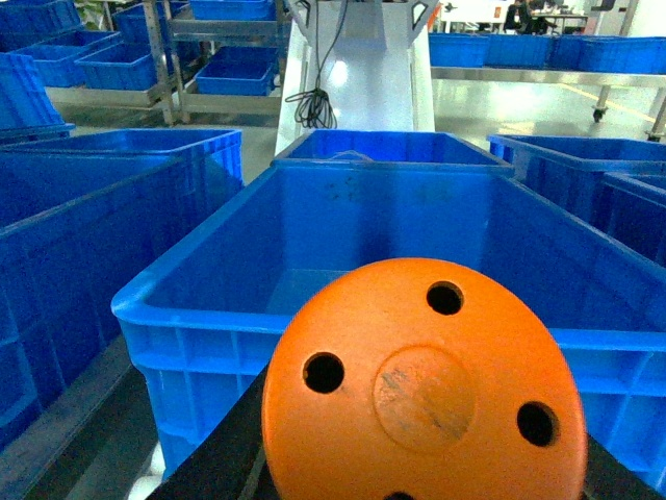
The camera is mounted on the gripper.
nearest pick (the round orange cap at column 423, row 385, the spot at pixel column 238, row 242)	the round orange cap at column 423, row 385
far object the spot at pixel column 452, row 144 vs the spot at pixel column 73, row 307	the spot at pixel column 452, row 144
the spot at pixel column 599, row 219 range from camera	60 centimetres
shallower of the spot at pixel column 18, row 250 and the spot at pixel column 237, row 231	the spot at pixel column 18, row 250
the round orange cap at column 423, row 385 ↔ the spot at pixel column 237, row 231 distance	33 centimetres
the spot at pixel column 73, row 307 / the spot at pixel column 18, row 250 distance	8 centimetres
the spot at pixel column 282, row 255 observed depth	61 centimetres
